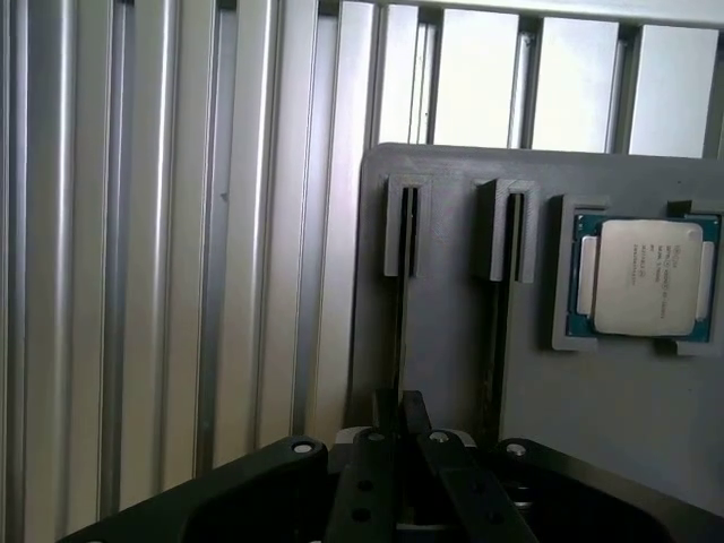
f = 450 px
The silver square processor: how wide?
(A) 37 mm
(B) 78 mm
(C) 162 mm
A
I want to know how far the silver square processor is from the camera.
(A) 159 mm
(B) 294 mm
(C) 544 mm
A
